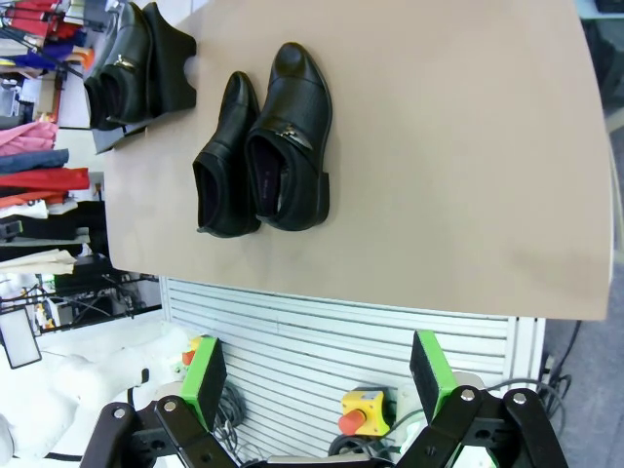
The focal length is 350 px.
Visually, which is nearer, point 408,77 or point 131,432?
point 131,432

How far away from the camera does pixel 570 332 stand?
96.8cm

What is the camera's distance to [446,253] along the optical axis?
1.287 feet

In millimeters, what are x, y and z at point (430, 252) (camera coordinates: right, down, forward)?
(141, 14, 403)

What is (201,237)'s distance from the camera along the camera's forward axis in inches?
26.49

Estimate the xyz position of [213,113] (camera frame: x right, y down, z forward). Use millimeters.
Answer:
(-183, -237, 615)

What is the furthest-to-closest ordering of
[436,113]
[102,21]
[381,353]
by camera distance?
[102,21] > [381,353] > [436,113]

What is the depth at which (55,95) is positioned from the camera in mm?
4672

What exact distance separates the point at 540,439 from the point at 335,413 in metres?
0.693

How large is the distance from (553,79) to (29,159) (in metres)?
2.158

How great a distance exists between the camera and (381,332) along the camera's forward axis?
0.606m

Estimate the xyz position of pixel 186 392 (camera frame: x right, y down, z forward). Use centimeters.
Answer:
(-3.9, 4.8, 10.0)

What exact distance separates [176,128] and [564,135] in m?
0.698

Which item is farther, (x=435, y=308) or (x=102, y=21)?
(x=102, y=21)

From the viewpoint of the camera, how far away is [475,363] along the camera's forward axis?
19.79 inches

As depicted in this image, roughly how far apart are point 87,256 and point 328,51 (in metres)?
3.242

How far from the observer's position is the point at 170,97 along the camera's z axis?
0.597 meters

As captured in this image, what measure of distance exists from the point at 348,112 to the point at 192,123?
1.195 feet

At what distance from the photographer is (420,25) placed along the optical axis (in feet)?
1.209

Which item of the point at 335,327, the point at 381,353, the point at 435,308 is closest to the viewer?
the point at 435,308

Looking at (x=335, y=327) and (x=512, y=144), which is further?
(x=335, y=327)

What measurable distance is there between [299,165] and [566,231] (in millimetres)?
315

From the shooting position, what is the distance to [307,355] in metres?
0.718
